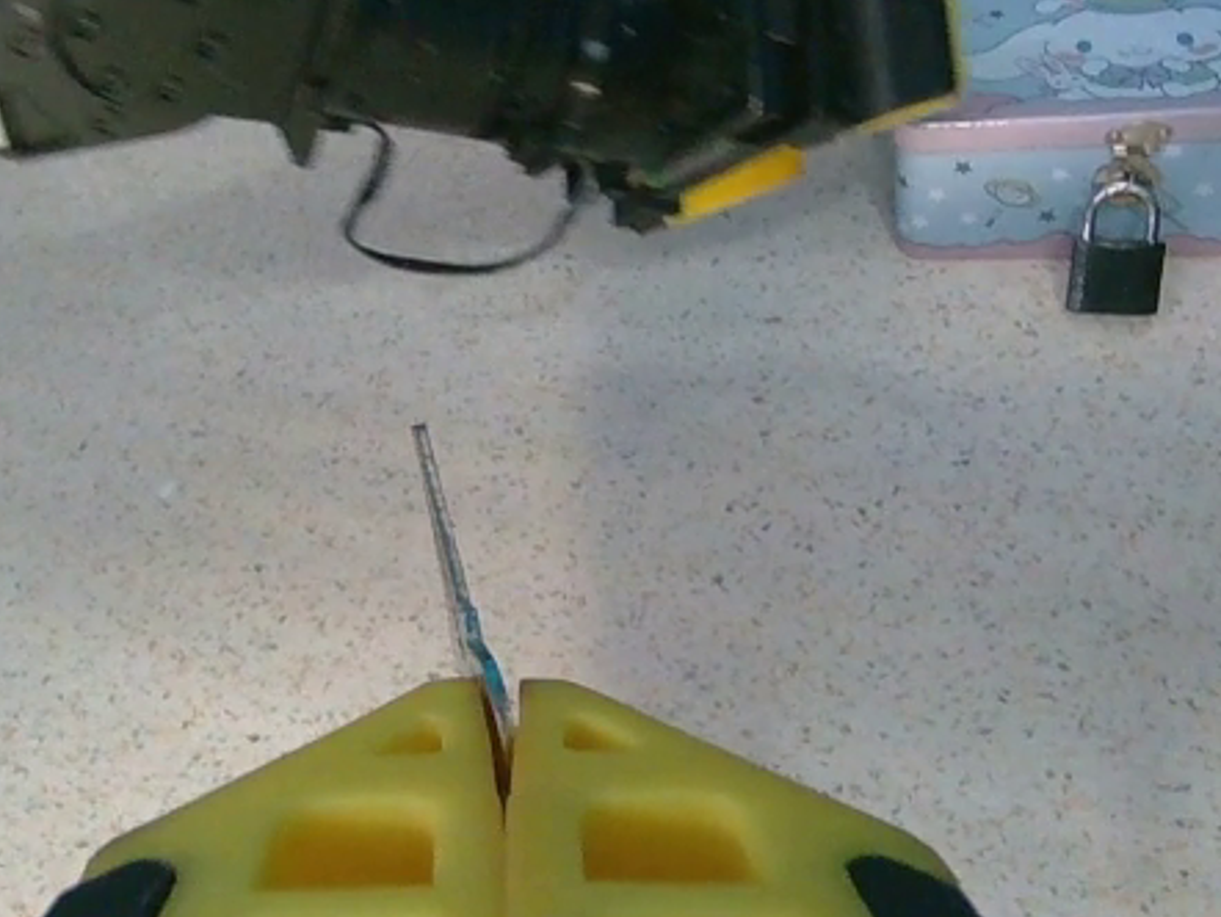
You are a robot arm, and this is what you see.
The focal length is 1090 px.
the padlock longest dimension	0.051 meters
true distance the padlock at (x=1114, y=274) to the pale blue cartoon tin at (x=1214, y=40)	0.095 meters
viewer distance to the pale blue cartoon tin	0.407 meters
